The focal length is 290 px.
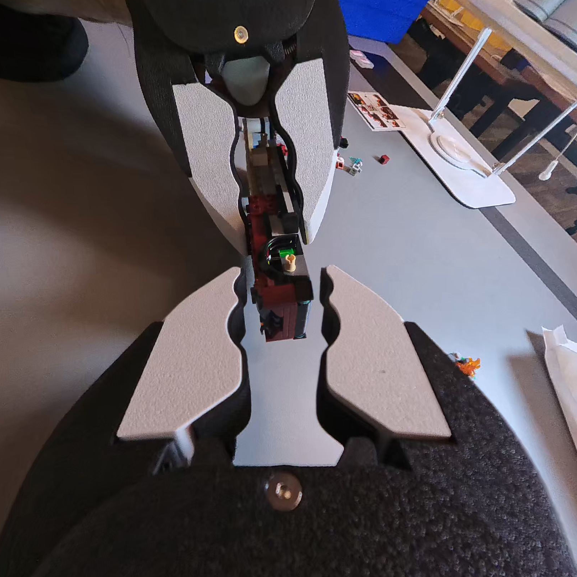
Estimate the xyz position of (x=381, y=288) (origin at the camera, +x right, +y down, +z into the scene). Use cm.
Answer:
(8.5, 0.1, 26.4)

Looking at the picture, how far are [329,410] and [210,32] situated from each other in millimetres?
156

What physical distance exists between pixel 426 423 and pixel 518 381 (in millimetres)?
278

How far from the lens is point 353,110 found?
0.432 m

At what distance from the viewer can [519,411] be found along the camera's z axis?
0.250 m

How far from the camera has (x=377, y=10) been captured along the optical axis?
0.583m

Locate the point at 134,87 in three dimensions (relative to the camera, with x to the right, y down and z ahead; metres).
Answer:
(-0.149, -0.195, 0.279)

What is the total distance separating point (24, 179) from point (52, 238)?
5.2 cm

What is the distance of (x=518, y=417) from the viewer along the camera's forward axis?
0.245 meters

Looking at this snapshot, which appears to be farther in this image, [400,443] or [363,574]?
[400,443]

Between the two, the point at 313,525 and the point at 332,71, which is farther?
the point at 332,71

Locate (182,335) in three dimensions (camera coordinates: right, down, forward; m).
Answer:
(-0.032, 0.015, 0.088)

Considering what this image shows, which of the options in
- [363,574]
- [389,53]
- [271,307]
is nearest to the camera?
[363,574]

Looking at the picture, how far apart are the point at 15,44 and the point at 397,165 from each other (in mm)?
402

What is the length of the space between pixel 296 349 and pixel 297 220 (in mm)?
93

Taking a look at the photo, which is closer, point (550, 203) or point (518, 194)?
point (518, 194)

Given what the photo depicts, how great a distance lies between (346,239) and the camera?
0.279 meters

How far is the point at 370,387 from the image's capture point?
72mm

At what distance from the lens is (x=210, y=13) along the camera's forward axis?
0.122m

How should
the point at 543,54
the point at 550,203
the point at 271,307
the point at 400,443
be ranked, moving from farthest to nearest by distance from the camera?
the point at 550,203 → the point at 543,54 → the point at 271,307 → the point at 400,443

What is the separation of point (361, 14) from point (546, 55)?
40.9cm

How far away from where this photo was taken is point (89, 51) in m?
0.281

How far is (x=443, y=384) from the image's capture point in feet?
0.240
